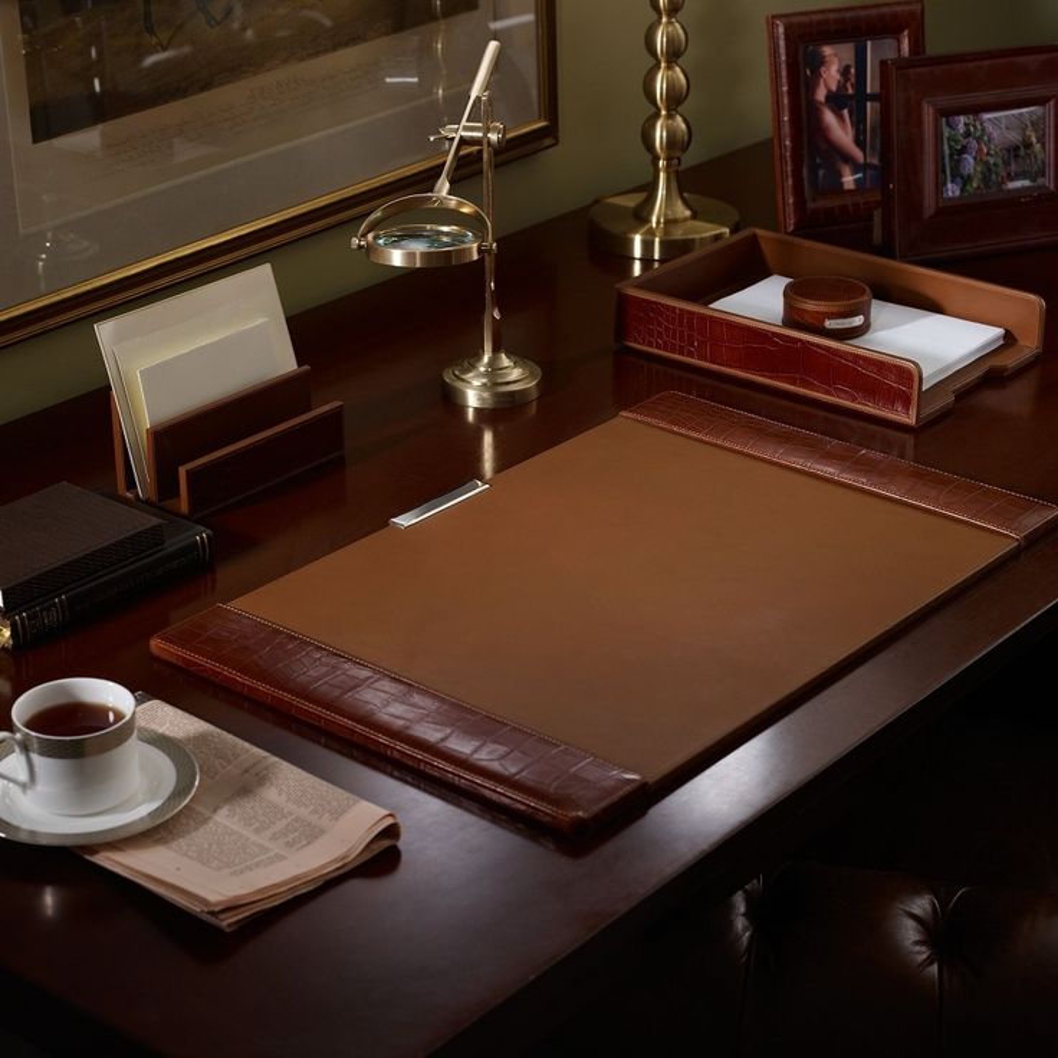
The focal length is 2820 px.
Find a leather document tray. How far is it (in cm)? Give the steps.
Position in the image: (801, 352)
Opposite edges: (617, 304), (1040, 350)
Span in the image = √((1040 − 617)² + (350 − 304)²) = 425 px
Real span ≈ 37.0 cm
Depth = focal length × real span ÷ span in the image = 2820 × 37.0 ÷ 425 = 245.5 cm
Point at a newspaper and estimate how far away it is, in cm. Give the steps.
Position in the image: (245, 830)
Opposite edges: (81, 850), (397, 833)
Span in the image = √((397 − 81)² + (850 − 833)²) = 316 px
Real span ≈ 20.6 cm
Depth = focal length × real span ÷ span in the image = 2820 × 20.6 ÷ 316 = 183.8 cm
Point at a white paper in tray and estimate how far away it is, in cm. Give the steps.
Position in the image: (887, 331)
Opposite edges: (712, 302), (999, 345)
Span in the image = √((999 − 712)² + (345 − 302)²) = 290 px
Real span ≈ 25.3 cm
Depth = focal length × real span ÷ span in the image = 2820 × 25.3 ÷ 290 = 246.0 cm
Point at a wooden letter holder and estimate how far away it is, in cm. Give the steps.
Position in the image: (235, 444)
Opposite edges: (120, 479), (341, 413)
Span in the image = √((341 − 120)² + (479 − 413)²) = 231 px
Real span ≈ 18.2 cm
Depth = focal length × real span ÷ span in the image = 2820 × 18.2 ÷ 231 = 222.2 cm
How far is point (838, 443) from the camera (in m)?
2.30
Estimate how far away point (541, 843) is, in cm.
184.8
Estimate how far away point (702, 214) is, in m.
2.83
